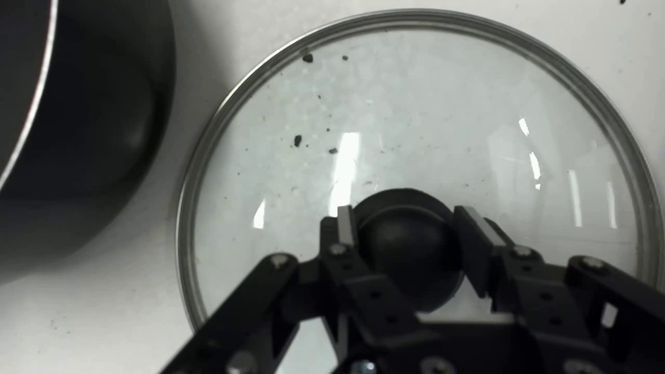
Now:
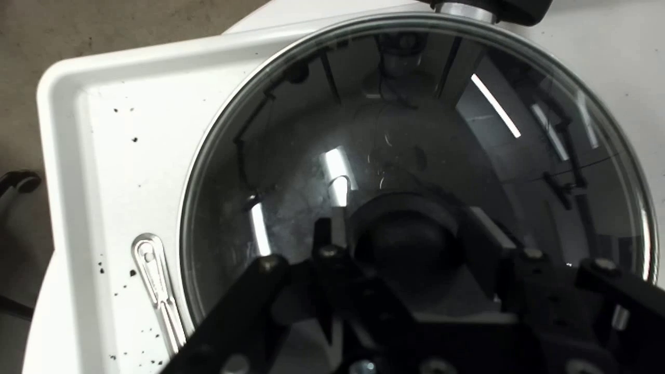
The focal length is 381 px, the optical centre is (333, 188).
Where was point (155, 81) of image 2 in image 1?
out of view
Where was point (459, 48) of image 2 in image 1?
out of view
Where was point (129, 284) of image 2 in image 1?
out of view
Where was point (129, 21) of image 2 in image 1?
out of view
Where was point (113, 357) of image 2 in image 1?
out of view
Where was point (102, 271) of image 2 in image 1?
out of view
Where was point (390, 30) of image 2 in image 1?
out of view
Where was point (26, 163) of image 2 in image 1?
out of view
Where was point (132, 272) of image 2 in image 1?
out of view
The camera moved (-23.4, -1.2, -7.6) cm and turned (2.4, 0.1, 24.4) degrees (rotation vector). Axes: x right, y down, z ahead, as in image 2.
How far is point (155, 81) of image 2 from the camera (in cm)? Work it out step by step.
In image 1: out of view, so can't triangulate
Depth ≈ 35.4 cm
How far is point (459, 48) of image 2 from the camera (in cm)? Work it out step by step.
In image 1: out of view, so can't triangulate
Depth ≈ 21.8 cm
